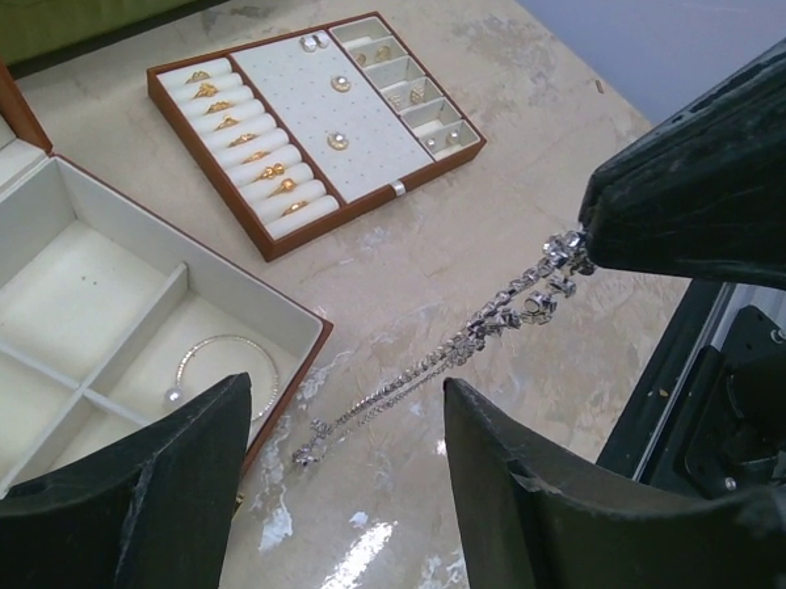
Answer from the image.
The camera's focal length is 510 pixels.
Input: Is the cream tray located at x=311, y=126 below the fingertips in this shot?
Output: No
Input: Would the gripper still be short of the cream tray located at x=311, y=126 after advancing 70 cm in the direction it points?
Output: No
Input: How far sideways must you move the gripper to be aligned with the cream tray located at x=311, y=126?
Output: 3.6 cm to the left
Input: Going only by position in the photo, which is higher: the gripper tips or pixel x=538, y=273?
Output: Pixel x=538, y=273
